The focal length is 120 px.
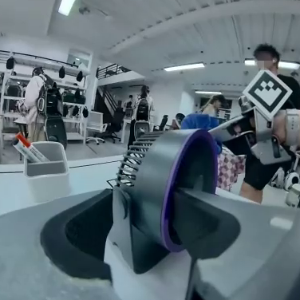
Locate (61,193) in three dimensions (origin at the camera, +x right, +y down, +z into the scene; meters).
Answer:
(-0.191, 0.103, 0.227)

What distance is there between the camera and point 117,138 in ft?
12.376

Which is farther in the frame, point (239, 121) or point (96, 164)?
point (96, 164)

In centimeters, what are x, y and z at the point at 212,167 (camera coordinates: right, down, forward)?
(9.9, 3.1, 18.4)

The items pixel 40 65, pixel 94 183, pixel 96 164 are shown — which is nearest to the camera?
pixel 94 183

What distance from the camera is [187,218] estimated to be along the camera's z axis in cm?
9.0

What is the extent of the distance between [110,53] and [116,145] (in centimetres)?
281.8

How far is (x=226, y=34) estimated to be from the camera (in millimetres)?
1494

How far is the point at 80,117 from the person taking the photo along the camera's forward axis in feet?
9.324

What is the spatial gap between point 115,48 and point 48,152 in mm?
3724

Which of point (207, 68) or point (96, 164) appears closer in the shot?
point (96, 164)

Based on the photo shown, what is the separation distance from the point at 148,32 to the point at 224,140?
2910 millimetres

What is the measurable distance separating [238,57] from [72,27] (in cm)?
423.4

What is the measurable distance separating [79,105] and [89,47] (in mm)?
1821

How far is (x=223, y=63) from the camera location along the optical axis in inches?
103.88

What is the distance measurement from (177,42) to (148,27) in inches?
32.84

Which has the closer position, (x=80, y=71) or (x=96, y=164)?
(x=96, y=164)

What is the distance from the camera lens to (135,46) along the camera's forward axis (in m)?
2.535

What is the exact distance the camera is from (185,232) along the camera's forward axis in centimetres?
9.1

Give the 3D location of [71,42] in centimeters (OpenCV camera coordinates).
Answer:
(-207.8, -278.5, 204.5)

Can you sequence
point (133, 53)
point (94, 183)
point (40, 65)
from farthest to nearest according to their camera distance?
1. point (133, 53)
2. point (40, 65)
3. point (94, 183)

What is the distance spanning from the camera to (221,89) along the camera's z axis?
4429 millimetres

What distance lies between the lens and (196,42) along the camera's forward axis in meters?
2.050
